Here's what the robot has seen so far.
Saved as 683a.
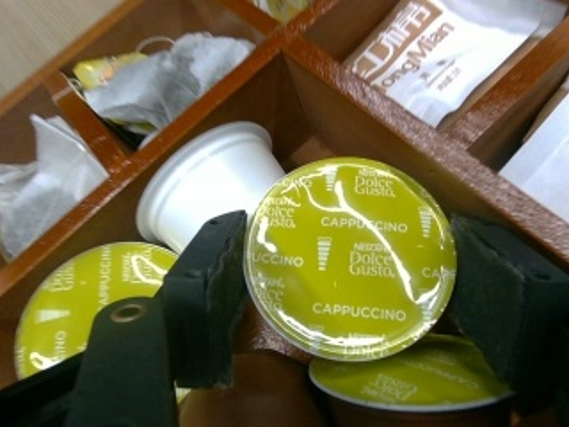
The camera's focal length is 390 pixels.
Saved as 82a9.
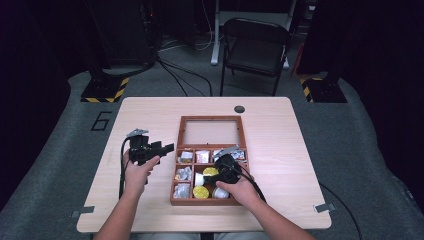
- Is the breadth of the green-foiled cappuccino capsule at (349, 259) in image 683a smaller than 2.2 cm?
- no
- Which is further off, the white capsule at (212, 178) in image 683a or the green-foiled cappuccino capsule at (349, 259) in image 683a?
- the white capsule
